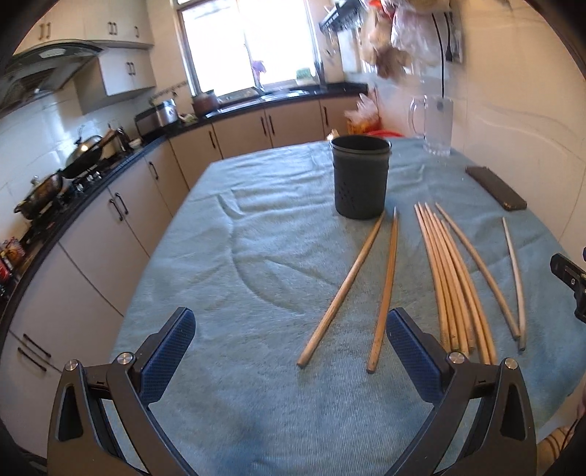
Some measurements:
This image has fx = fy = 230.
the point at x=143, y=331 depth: 0.21 m.
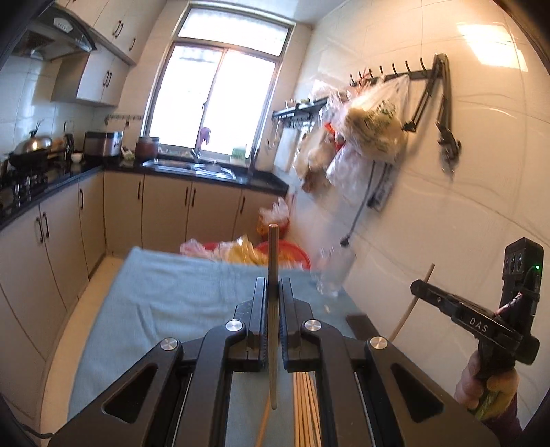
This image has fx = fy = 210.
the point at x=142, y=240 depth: 1.44 m.
